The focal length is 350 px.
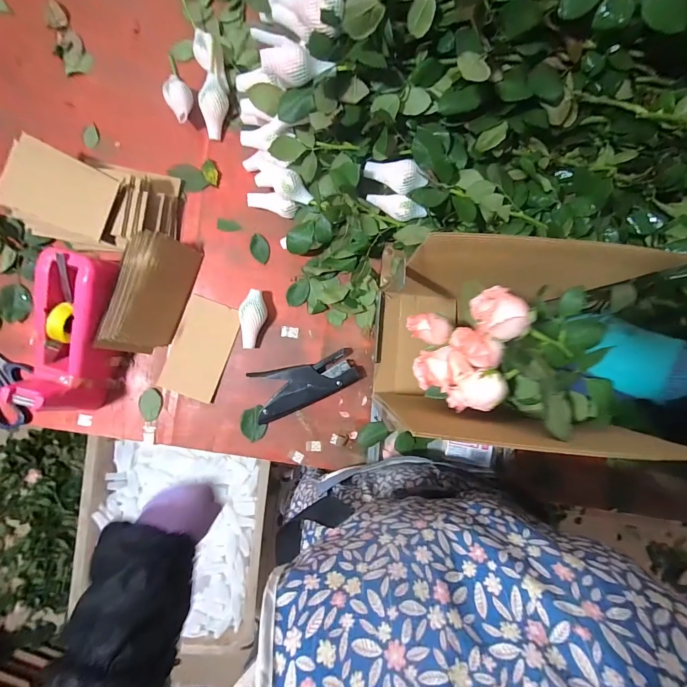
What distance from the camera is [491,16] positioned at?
0.37 metres

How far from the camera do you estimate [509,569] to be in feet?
0.71

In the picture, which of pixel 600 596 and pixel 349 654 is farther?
pixel 600 596

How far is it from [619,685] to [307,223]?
0.48 metres

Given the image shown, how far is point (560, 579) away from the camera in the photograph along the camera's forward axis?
0.686 ft

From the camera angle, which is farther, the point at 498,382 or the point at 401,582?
the point at 498,382

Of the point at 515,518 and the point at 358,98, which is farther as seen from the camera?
the point at 358,98

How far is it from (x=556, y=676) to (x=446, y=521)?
96 mm

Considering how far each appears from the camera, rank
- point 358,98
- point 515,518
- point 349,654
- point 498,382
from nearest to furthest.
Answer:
point 349,654
point 515,518
point 498,382
point 358,98

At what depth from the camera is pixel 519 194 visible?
456 millimetres

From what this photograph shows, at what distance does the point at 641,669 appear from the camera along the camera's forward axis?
0.545 feet

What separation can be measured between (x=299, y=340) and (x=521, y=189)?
36.0 centimetres

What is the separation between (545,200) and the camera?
1.441ft

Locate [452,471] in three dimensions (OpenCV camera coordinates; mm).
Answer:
(137, 161, 443)

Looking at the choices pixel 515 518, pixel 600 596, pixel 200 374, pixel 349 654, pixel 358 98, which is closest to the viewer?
pixel 349 654

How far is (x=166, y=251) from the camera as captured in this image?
45.6 centimetres

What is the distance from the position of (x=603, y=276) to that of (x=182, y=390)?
1.685 feet

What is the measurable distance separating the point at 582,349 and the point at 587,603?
197 millimetres

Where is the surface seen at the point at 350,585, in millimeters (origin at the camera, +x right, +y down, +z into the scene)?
(4, 143, 207)

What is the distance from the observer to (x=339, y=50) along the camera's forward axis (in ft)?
1.28

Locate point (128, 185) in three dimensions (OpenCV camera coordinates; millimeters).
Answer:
(-273, -200, 444)

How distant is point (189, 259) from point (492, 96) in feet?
1.40

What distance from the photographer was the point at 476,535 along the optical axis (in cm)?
24.2
